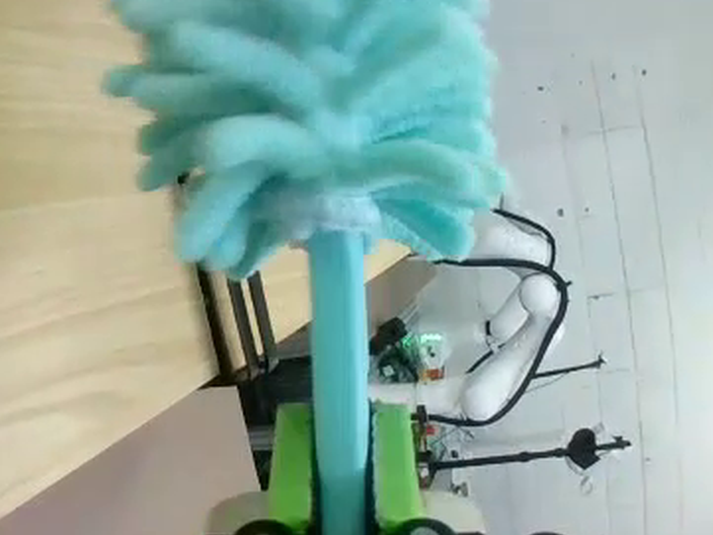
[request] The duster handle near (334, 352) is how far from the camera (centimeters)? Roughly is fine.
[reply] Roughly 14 centimeters.
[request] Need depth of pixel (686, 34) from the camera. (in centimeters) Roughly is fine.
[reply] Looks like 315 centimeters.
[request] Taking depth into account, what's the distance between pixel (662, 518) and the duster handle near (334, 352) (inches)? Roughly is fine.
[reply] About 161 inches.
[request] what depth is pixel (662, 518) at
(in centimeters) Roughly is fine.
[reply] Maybe 358 centimeters.
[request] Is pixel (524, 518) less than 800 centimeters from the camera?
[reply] Yes
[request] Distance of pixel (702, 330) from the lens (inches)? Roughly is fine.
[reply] I'd estimate 133 inches.
